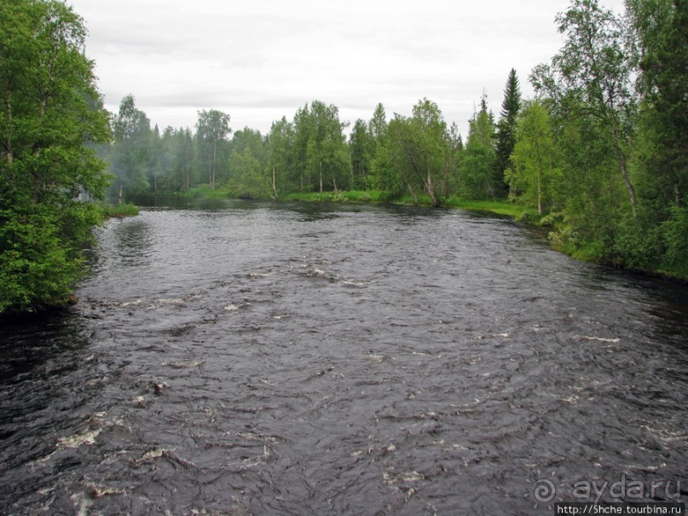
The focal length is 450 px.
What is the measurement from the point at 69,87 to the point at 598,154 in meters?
33.0

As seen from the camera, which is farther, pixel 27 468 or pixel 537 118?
pixel 537 118

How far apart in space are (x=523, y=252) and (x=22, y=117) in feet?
106

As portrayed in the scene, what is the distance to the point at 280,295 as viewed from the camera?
2236cm

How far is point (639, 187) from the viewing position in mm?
30969

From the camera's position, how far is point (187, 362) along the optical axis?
571 inches

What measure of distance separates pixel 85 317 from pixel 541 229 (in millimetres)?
47025

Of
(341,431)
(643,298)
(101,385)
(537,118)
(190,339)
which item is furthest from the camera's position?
(537,118)

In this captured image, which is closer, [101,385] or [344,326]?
[101,385]

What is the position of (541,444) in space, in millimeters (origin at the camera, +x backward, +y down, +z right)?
(-10383, 4304, 4559)

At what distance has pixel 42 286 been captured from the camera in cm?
1788

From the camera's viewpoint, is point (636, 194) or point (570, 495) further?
point (636, 194)

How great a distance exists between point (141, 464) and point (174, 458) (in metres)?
0.64

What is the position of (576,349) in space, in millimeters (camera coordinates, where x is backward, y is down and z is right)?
(-15859, 3212, 8195)

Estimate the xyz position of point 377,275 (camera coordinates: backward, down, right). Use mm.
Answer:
(-26828, 1066, 1980)

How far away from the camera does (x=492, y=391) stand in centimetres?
1278

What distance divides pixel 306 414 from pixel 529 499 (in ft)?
17.7

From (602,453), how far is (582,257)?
24.9 m

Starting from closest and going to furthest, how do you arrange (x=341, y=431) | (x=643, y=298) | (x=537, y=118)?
(x=341, y=431) → (x=643, y=298) → (x=537, y=118)

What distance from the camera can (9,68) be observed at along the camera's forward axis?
18.8 meters

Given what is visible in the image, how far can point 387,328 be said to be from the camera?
17891 mm

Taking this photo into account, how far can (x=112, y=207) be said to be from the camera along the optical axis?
63906 millimetres

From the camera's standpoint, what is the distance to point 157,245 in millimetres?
37438
